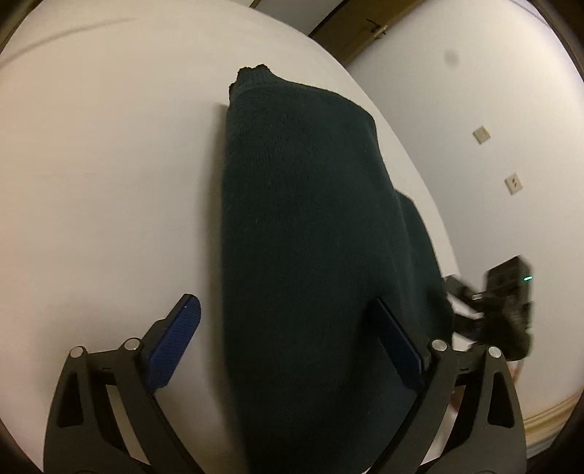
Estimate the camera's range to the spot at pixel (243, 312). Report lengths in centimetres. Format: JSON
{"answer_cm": 11.1}

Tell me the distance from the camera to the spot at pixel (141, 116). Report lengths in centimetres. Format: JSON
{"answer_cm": 14.6}

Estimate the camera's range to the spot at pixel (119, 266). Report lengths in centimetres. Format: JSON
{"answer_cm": 10.5}

